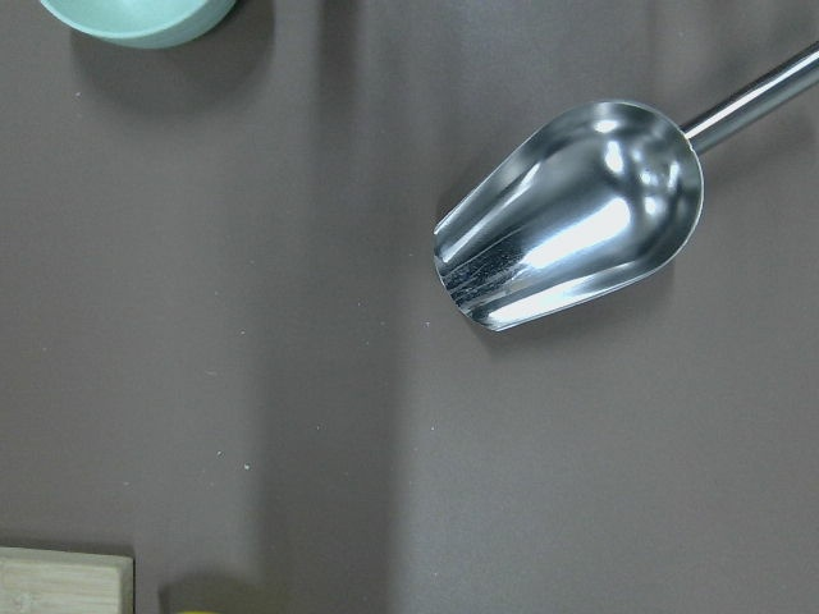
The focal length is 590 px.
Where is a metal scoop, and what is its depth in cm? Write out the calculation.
Pixel: (593, 204)
Edges: (605, 101), (670, 259)
Size in pixels = sqrt((670 - 605)^2 + (259 - 101)^2) = 171 px
Physical size ≈ 8.9 cm
Distance = focal length * physical size / size in pixels = 590 * 8.9 / 171 = 30.7 cm
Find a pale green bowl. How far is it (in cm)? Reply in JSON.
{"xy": [169, 28], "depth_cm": 31.9}
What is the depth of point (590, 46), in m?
0.34
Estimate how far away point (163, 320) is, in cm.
37.1
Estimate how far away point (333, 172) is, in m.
0.36
